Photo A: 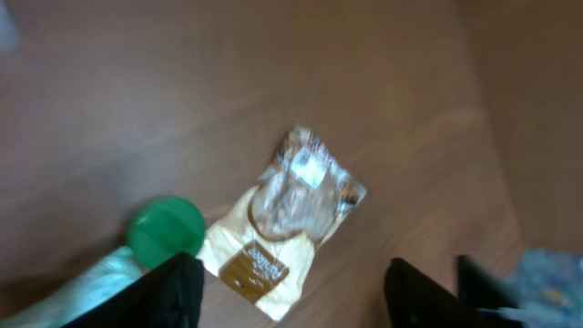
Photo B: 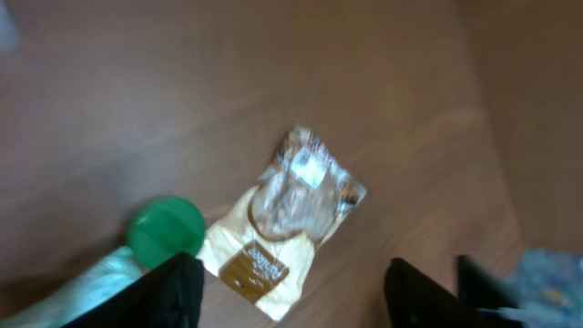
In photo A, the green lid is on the left.
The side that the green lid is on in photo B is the left.
